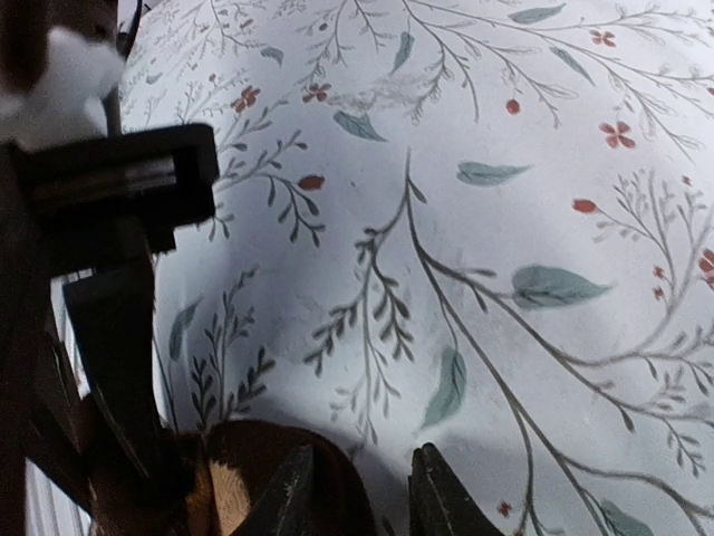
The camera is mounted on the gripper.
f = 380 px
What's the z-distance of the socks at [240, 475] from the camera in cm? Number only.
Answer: 9.5
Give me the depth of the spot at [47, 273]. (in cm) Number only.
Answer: 5.8
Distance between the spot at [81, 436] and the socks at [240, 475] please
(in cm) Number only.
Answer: 4.8
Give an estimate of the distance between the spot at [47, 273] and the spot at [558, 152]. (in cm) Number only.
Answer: 14.9
